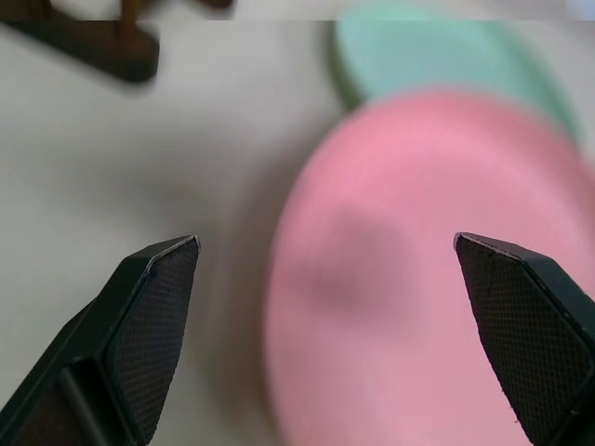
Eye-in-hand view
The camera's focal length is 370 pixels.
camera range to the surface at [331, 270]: 0.139 m
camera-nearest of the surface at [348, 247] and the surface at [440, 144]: the surface at [348, 247]
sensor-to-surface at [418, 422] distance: 0.127 m
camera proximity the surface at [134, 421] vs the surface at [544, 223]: the surface at [134, 421]
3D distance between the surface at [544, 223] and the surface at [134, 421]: 0.222 m
